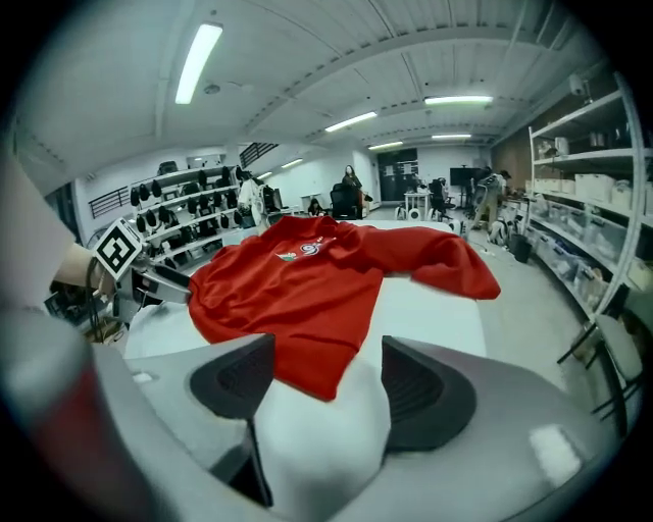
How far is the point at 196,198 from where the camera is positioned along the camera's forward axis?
204.3 centimetres

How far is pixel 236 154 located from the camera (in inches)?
110.23

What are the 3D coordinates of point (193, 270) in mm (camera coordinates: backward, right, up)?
(-2363, -2473, -158)

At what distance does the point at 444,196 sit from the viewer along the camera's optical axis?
3.529 metres

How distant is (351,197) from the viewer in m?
2.981

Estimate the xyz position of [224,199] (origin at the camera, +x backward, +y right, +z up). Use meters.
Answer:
(-2.484, -1.893, 1.185)

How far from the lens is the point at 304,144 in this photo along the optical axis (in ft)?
13.376

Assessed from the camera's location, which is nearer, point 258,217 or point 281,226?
point 281,226

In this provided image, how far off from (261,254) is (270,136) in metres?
4.509

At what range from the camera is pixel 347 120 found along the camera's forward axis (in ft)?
8.468

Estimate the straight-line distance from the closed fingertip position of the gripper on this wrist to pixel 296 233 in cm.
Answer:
37.7

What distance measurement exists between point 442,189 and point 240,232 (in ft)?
16.427

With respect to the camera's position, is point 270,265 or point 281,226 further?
point 281,226

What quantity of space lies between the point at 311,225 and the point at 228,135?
157.40 inches

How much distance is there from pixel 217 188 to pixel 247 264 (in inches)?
122.36

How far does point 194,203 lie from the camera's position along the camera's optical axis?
6.610 ft

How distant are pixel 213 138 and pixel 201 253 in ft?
8.804

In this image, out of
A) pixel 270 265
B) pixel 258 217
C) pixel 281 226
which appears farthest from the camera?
pixel 258 217

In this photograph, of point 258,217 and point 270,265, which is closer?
point 270,265

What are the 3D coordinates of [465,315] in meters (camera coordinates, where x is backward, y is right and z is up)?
(-0.141, 0.166, -0.063)

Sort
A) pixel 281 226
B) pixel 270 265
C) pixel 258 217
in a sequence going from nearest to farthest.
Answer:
pixel 270 265, pixel 281 226, pixel 258 217

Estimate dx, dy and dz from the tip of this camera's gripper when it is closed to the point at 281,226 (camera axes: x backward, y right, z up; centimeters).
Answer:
(-33.3, -12.5, 15.8)

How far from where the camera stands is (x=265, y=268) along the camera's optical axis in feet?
0.985

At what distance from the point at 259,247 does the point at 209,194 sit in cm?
284.2

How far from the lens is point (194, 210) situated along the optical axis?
2049 mm
